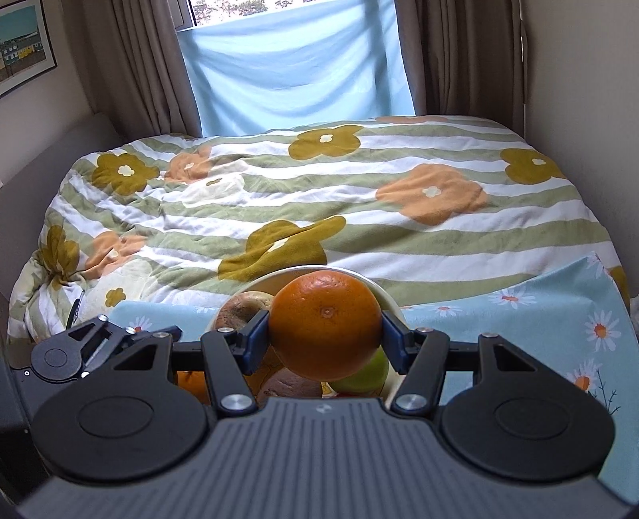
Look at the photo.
breadth of the orange seen at 324,319 - 0.048 m
the orange seen at 324,319 camera range - 0.116 m
